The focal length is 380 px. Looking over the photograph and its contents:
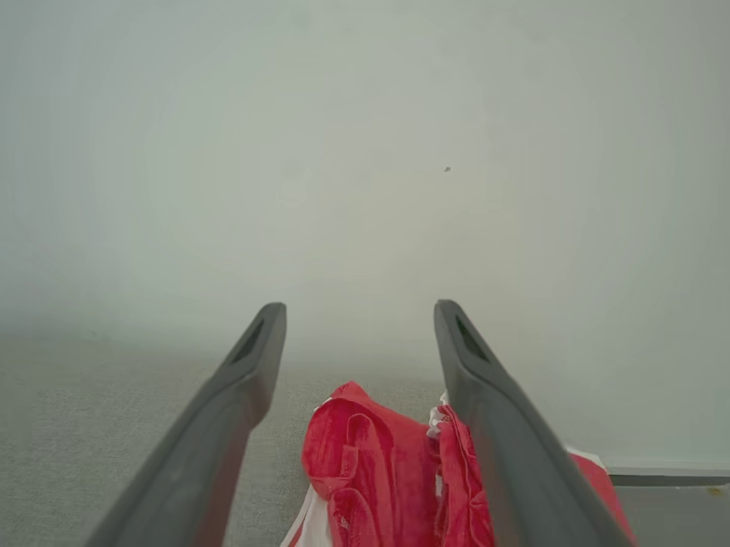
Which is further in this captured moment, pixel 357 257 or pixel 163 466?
pixel 357 257

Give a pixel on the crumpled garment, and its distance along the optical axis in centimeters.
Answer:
(361, 456), 25.2 centimeters

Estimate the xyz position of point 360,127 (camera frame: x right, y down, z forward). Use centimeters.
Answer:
(-0.4, -15.6, 40.9)

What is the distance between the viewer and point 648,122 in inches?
16.08

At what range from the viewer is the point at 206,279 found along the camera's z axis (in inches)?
18.51

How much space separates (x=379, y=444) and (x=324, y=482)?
0.051m

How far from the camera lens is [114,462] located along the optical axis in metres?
0.253

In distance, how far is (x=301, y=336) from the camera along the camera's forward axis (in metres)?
0.505

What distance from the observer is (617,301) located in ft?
1.625

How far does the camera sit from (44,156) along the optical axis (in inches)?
16.18

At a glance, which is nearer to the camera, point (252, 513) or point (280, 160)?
point (252, 513)

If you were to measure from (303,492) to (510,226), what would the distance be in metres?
0.366

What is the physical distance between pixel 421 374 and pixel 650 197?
36.8 cm

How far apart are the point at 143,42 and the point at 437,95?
0.970 feet

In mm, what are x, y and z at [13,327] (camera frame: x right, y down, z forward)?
(-471, 72, 487)

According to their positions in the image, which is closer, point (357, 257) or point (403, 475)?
point (403, 475)

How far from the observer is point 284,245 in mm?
456

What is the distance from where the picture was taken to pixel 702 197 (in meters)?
0.443
